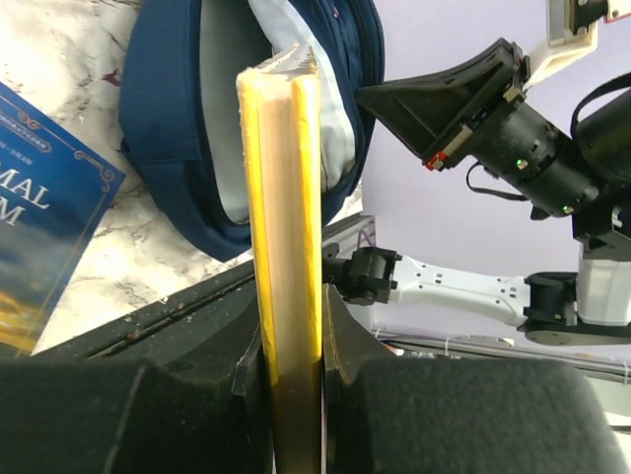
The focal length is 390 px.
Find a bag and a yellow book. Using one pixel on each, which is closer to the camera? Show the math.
Bag: at (189, 49), depth ≈ 28.2 cm
Yellow book: at (279, 91), depth ≈ 6.3 cm
Compare the depths: 6.3 < 28.2
Answer: yellow book
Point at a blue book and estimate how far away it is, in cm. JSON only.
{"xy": [57, 187], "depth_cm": 26.9}
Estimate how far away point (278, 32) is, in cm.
29.7
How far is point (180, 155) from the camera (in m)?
0.314
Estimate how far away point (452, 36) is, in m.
0.758
